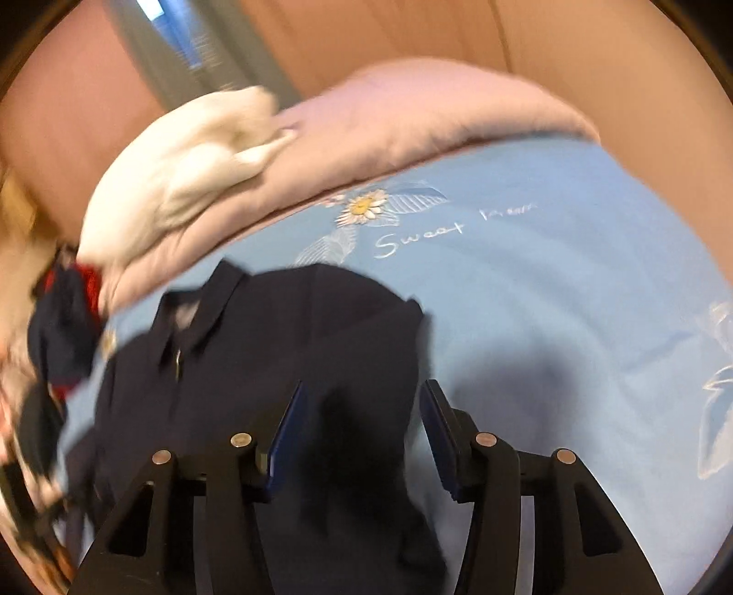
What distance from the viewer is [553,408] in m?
0.13

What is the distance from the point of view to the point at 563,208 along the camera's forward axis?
8.82 inches

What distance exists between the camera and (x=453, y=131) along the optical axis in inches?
12.92

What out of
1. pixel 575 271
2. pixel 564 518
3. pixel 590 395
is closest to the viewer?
pixel 564 518

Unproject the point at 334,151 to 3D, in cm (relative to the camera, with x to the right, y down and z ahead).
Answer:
(-4.6, -23.5, 36.1)

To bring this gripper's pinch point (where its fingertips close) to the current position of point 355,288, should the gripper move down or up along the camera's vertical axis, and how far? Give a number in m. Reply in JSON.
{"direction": "up", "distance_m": 0.058}

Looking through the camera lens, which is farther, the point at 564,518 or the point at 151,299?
the point at 151,299

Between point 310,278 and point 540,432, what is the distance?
244 mm

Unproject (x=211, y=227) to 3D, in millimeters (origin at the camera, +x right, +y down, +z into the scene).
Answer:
(-239, -133, 376)

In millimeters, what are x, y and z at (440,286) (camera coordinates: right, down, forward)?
(60, -22, 224)

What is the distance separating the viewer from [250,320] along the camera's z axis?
28.6 centimetres

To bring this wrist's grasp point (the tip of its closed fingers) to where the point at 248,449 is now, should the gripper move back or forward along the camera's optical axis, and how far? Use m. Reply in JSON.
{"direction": "back", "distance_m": 0.059}

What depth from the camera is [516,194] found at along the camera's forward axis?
0.847 ft

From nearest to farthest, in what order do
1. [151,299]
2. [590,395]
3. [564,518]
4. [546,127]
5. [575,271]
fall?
[564,518]
[590,395]
[575,271]
[546,127]
[151,299]

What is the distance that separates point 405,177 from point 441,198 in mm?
76

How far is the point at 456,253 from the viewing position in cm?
24.6

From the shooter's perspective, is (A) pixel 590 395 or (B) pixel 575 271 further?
(B) pixel 575 271

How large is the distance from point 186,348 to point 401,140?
39.2 centimetres

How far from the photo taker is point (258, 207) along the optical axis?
39.1 centimetres

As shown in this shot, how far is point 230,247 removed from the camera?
40.0cm

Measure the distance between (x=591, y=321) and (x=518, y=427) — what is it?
0.10 meters

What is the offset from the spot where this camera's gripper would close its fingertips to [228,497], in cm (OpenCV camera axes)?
(-3.4, 0.8, -7.7)

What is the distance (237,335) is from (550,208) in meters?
0.35

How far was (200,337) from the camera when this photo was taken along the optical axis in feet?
0.96

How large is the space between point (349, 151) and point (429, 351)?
0.32m

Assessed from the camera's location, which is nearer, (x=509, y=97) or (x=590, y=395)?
(x=590, y=395)

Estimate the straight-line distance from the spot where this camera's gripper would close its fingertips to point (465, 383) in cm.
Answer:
6.9
